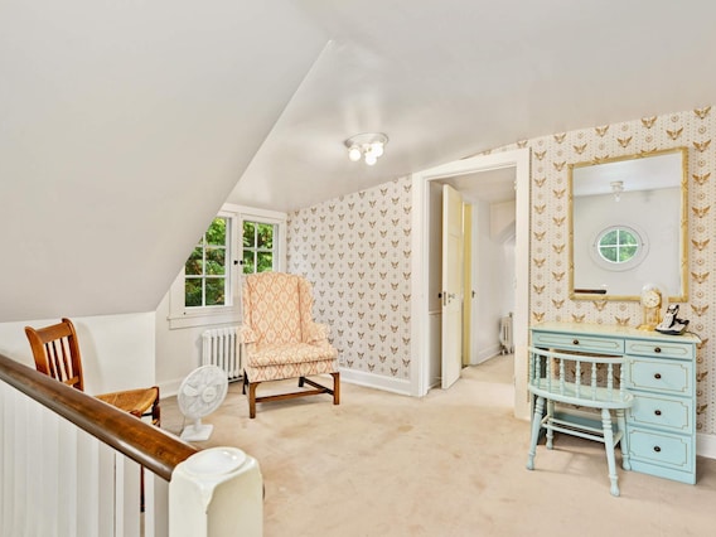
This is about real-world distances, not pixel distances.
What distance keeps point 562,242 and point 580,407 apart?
122cm

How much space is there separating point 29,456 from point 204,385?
156 centimetres

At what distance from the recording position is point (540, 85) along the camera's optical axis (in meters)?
2.14

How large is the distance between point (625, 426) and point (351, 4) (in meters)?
2.62

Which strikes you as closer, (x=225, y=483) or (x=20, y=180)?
(x=225, y=483)

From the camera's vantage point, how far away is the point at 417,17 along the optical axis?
1602 mm

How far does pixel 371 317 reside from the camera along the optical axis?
3.89 metres

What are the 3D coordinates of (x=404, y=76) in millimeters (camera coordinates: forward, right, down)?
(2018, 242, -1013)

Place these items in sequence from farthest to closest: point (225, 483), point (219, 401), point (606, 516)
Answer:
1. point (219, 401)
2. point (606, 516)
3. point (225, 483)

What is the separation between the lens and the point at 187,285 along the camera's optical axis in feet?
12.1

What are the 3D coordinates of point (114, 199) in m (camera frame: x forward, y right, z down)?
(1.82, -1.16, -0.33)

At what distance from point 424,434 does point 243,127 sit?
7.50 feet

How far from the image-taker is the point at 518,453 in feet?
7.91

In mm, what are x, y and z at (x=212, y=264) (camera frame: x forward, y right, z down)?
(3890, -1480, -44)

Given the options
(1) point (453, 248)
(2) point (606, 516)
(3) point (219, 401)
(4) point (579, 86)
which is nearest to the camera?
(2) point (606, 516)

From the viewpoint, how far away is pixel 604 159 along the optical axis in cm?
272

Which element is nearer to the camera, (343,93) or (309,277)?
(343,93)

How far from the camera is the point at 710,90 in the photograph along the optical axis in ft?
7.11

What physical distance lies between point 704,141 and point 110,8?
3.20 meters

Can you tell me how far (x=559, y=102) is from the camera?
2.36 m

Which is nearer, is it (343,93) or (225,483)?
(225,483)

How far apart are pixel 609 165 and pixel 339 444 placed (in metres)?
2.68

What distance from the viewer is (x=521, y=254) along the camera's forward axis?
119 inches
